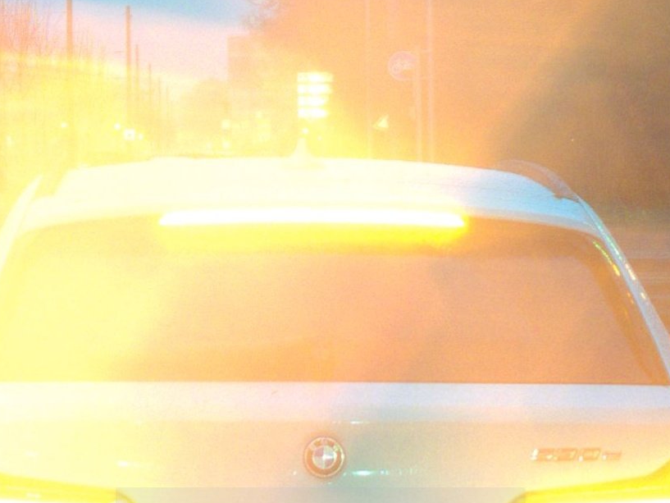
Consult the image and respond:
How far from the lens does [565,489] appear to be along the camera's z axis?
193 inches

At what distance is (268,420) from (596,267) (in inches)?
25.0

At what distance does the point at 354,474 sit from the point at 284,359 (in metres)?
0.23

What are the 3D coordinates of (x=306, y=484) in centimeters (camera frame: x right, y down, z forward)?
(-5, 40, 490)

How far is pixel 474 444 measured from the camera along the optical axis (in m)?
4.89

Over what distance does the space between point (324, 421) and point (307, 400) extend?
6 cm

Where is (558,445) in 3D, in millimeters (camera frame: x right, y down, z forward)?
(387, 333, 4904)

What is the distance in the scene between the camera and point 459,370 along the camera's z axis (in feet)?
16.1

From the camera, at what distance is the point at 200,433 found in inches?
192

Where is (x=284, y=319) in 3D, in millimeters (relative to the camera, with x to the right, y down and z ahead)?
(-87, 118, 4915)

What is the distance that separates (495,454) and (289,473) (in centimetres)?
36

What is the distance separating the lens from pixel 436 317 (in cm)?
490

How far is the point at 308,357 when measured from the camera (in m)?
4.89

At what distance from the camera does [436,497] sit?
4.90 metres

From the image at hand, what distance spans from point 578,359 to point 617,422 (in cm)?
13

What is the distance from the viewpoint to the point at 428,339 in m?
4.92

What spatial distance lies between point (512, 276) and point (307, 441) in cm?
46

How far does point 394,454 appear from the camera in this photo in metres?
4.88
